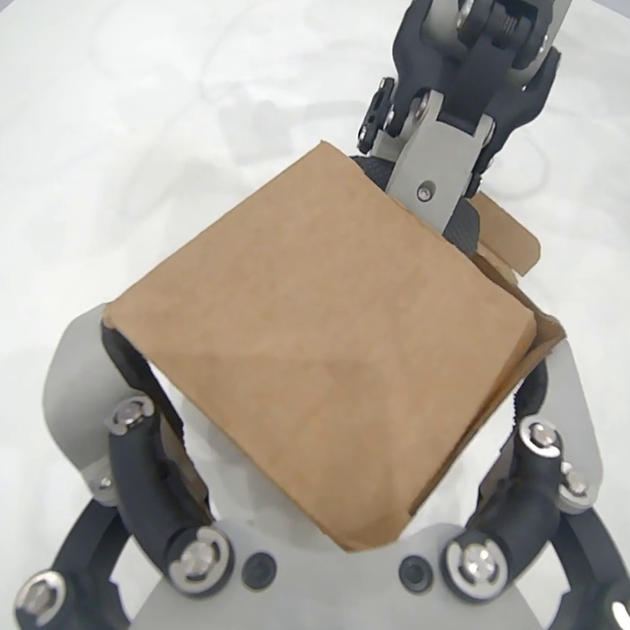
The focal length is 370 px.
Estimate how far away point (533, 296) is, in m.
0.203
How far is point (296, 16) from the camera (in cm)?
26.0
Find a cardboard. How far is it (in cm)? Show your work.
Position in the image: (327, 331)
Endpoints: (241, 203), (476, 430)
Span in pixels = sqrt((476 - 241)**2 + (430 - 203)**2) = 327 px
Physical span ~ 8.2 cm
Distance from the camera = focal length * physical span / span in pixels = 370 * 8.2 / 327 = 9.3 cm
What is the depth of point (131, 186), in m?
0.184
